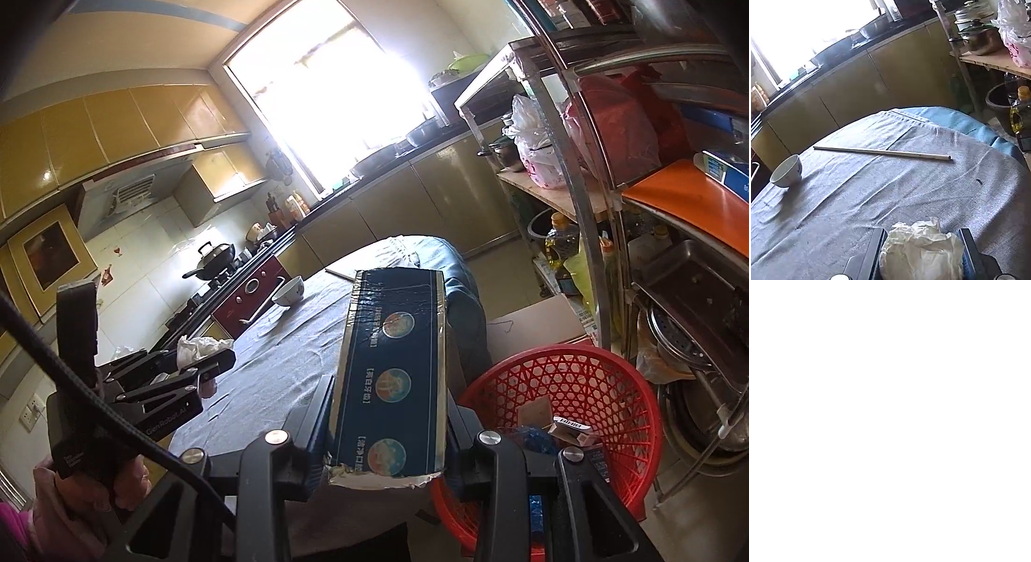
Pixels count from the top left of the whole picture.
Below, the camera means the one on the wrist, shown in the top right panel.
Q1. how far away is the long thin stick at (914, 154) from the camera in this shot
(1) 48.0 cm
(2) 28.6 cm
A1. (1) 48.0 cm

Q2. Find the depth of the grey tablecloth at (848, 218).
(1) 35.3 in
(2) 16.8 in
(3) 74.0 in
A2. (2) 16.8 in

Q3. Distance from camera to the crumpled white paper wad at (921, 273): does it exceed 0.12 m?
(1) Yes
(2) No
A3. (2) No

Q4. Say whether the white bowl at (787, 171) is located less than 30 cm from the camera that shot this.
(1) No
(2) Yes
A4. (1) No

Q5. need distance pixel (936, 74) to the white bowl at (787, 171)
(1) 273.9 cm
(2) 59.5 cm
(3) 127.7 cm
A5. (3) 127.7 cm

